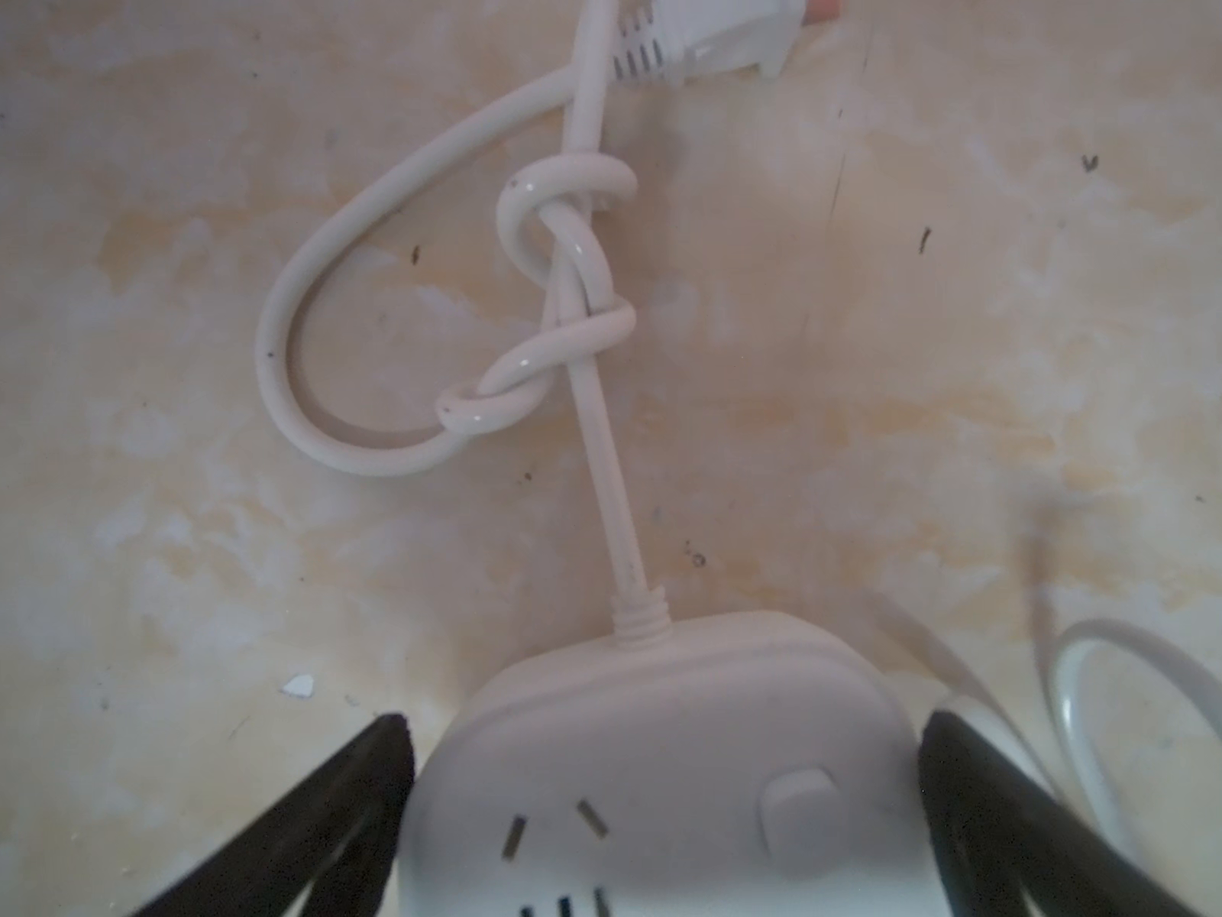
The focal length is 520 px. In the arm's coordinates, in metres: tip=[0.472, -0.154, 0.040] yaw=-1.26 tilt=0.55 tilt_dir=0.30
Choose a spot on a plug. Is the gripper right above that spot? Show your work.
Plug: at (686, 40)
Spot straight below the gripper: (660, 690)
Offset right in the picture ≈ 0.008 m
Offset up in the picture ≈ 0.141 m
Picture right, in the arm's axes = (cos(yaw), sin(yaw)) = (cos(-1.26), sin(-1.26)) = (0.306, -0.952)
Picture up, in the arm's axes = (-sin(yaw), cos(yaw)) = (0.952, 0.306)
Move = offset right × picture right + offset up × picture up = 0.008 × (0.306, -0.952) + 0.141 × (0.952, 0.306) = (0.137, 0.036) m
Target = tip + move = (0.472, -0.154) + (0.137, 0.036) = (0.609, -0.118) m
Length of the move = √(0.137² + 0.036²) = 0.142 m
Lined up (within 0.02 m)? 0.142 ≥ 0.02, so no
